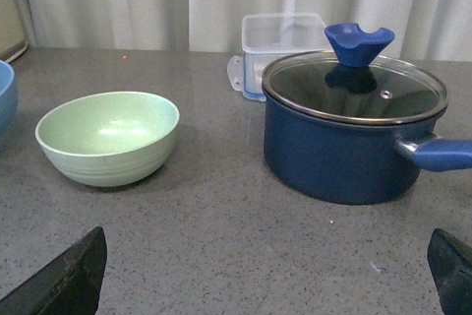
(1) The green bowl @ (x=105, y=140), left of the hand or right of it? Answer in JSON.
Solution: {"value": "left"}
(2) Are the gripper fingertips closer than 5 inches to the long handle @ (x=438, y=155)? Answer in JSON.
Solution: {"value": false}
(3) Suppose you drive the end effector forward by 20 inches. Would you still come up short of the green bowl? Answer in JSON.
Solution: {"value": false}
